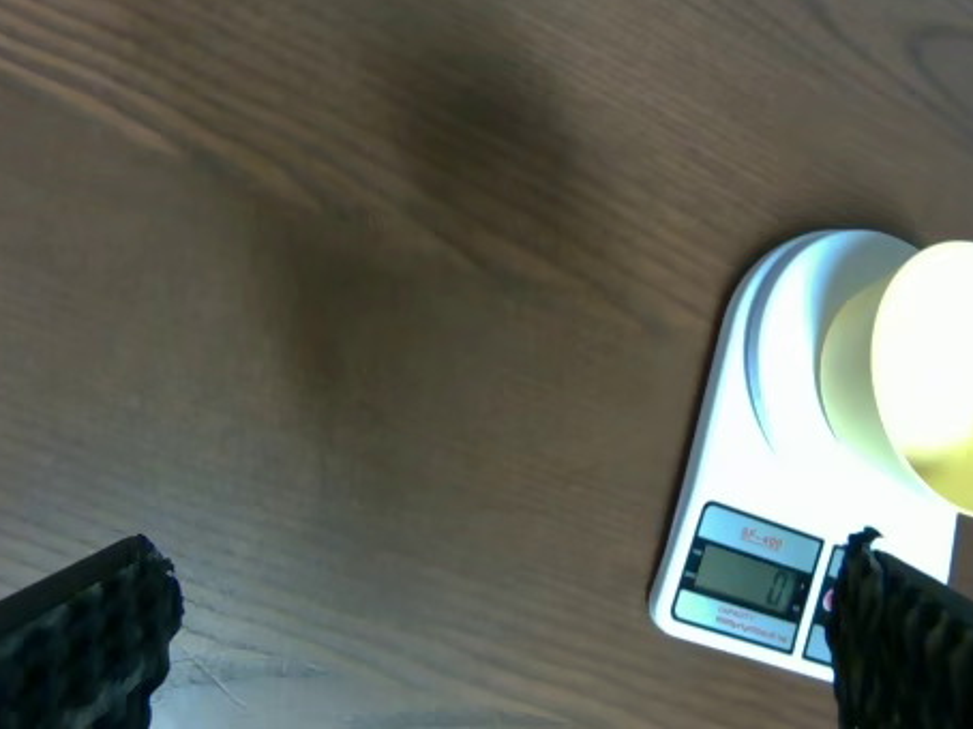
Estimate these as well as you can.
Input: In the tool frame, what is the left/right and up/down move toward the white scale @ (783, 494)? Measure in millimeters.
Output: right: 129 mm; down: 136 mm
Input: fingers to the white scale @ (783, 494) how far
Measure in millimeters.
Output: 268 mm
